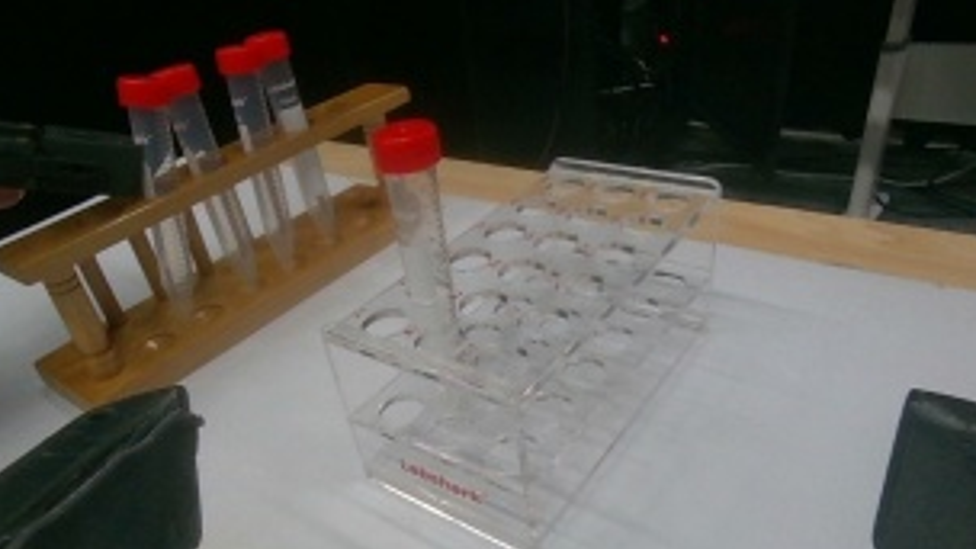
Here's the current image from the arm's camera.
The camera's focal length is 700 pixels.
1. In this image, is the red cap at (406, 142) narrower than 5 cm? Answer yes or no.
yes
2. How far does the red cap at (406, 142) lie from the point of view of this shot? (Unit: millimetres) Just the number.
212
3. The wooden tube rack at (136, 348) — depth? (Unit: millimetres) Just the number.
353
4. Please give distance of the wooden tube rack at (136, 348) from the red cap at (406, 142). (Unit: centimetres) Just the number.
21.3
